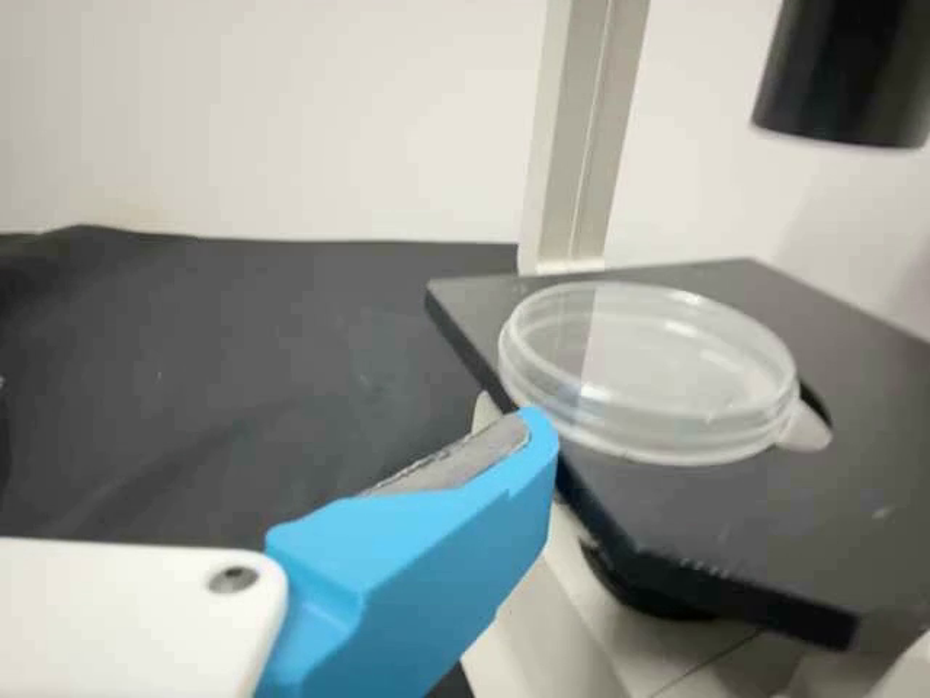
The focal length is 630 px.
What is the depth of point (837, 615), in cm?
13.7
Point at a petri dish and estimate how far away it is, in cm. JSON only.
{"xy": [650, 374], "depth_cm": 22.0}
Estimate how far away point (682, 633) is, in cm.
23.4
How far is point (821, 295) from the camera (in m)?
0.316
